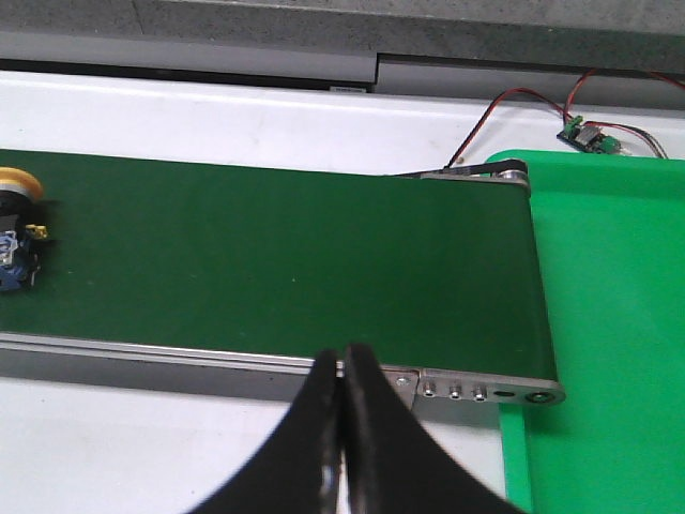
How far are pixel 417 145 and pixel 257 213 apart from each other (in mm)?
207

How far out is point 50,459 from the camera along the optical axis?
1.081ft

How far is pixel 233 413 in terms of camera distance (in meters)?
0.35

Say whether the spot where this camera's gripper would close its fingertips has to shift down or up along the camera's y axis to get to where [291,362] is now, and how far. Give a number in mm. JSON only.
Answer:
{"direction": "down", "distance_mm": 36}

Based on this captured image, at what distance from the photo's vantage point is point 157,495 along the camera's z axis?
12.54 inches

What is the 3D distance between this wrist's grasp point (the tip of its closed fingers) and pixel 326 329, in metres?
0.20

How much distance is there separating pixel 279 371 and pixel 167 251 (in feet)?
0.36

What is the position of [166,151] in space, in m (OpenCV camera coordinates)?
(-0.162, -0.087, 0.498)

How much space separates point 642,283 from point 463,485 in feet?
1.33

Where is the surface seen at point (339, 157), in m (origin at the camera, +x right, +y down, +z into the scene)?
(0.001, -0.081, 0.495)

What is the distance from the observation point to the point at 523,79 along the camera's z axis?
0.53m

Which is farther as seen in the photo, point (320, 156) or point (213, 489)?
point (320, 156)

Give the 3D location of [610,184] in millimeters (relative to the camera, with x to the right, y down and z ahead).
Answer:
(232, -51, 454)

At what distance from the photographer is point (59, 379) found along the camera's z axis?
358 millimetres

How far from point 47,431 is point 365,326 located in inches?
8.49

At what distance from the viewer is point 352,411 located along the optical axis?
0.09 m

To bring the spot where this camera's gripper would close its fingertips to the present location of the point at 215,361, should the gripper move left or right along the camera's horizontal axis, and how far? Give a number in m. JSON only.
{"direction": "left", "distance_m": 0.074}

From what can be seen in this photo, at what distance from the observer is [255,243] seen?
0.35 meters

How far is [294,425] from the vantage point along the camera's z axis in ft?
0.27

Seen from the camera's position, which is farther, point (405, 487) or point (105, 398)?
point (105, 398)

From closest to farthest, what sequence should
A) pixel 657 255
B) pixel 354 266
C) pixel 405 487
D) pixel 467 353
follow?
pixel 405 487, pixel 467 353, pixel 354 266, pixel 657 255

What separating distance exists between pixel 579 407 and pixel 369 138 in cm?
29.4

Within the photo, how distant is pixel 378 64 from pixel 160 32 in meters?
0.21

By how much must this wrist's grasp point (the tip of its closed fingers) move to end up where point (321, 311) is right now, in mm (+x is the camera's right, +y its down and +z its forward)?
(-14, 9, 204)

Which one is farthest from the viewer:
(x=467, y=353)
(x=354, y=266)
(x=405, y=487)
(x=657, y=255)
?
(x=657, y=255)

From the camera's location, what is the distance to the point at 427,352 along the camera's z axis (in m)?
0.30
